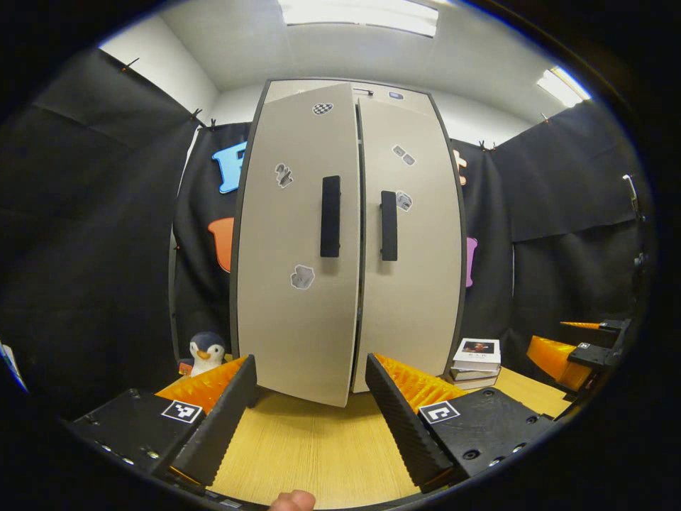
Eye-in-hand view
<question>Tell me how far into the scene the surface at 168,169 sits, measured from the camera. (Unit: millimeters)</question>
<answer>Approx. 782 millimeters</answer>
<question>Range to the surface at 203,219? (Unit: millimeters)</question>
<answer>Approx. 976 millimeters</answer>
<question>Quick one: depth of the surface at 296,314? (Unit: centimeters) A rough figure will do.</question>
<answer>Approx. 37 centimeters</answer>
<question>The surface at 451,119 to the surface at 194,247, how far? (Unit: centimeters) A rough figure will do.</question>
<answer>Approx. 175 centimeters</answer>
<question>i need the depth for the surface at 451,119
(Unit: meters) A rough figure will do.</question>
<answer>Approx. 1.09 meters</answer>
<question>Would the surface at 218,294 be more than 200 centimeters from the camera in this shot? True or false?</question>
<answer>False</answer>
